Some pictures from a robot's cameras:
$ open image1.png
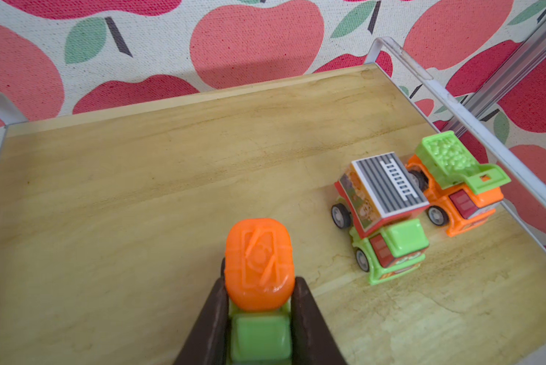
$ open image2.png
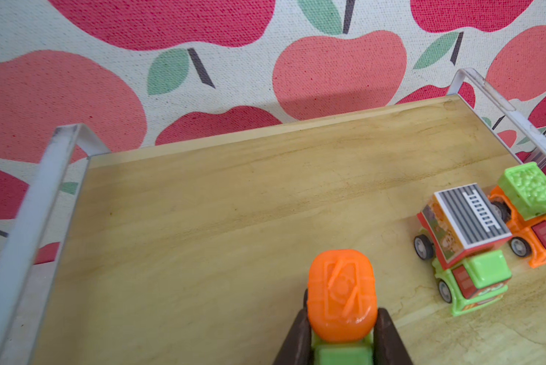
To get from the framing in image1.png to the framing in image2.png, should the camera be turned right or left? Left
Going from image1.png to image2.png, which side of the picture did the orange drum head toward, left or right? Right
